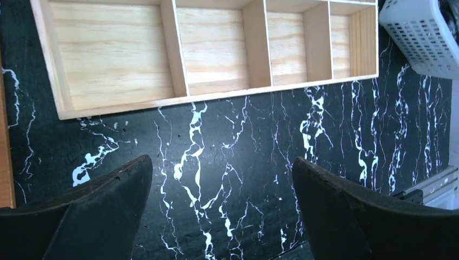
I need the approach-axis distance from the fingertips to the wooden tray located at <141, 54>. 14.9 centimetres.
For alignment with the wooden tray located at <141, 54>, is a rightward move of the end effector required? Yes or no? No.
